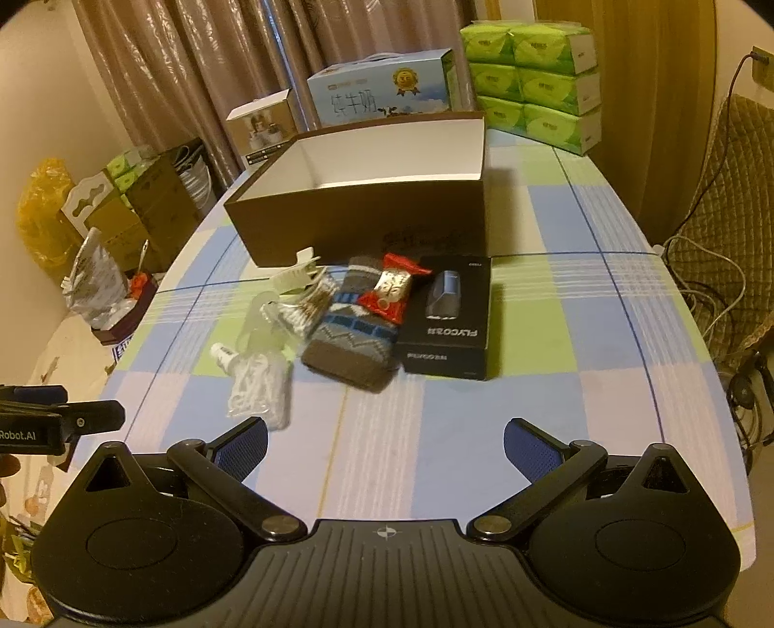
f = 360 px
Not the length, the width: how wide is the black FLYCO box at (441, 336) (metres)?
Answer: 0.077 m
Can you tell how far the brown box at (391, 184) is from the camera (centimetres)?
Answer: 36.0 cm
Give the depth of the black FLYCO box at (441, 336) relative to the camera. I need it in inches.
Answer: 12.3 in
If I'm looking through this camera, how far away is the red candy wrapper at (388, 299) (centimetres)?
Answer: 34.4 cm
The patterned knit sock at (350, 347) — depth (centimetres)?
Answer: 34.3 cm
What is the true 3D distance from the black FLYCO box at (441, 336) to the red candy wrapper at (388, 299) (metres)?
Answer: 0.067 m
